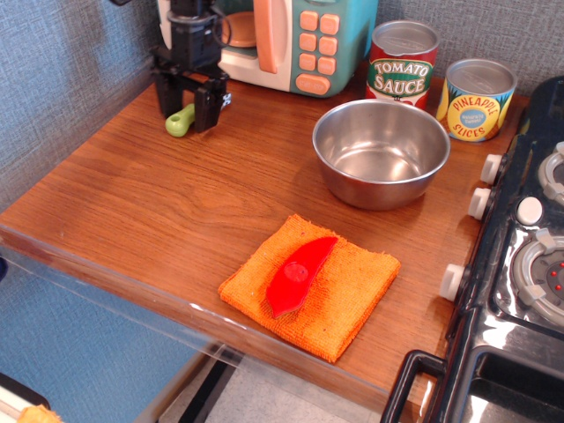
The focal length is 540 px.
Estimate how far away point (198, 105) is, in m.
0.527
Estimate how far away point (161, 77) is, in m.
0.543
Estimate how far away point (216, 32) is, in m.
0.524
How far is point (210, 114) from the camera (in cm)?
54.6
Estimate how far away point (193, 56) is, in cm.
51.3
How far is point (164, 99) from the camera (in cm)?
55.8
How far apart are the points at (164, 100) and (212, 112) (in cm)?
5.5
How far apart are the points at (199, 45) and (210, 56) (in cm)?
2.1
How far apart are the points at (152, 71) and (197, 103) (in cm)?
7.6
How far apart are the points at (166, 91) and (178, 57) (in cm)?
4.7
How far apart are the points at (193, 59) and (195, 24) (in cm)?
3.5
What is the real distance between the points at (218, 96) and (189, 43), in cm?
5.5
